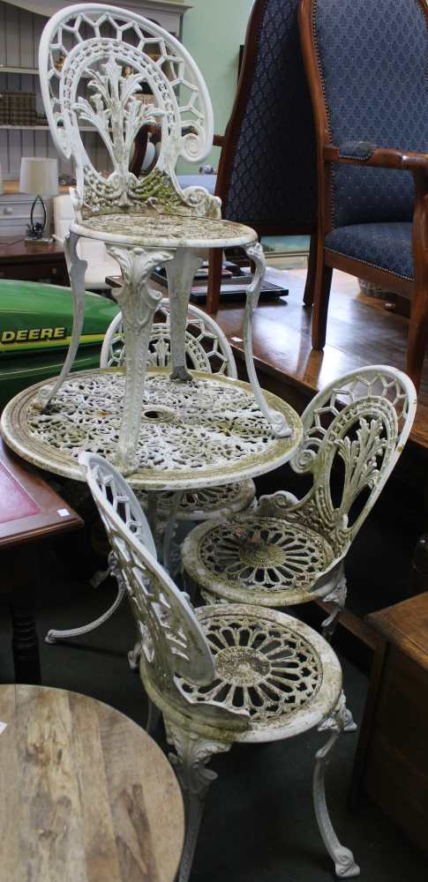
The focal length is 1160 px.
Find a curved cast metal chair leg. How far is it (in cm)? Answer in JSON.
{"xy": [247, 342], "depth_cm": 221.6}
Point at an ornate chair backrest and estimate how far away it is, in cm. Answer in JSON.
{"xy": [155, 598], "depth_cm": 180.2}
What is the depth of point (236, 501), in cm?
251.4
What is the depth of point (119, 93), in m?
2.28
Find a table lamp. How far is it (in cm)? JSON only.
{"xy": [39, 188], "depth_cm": 463.5}
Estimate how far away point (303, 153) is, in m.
3.22
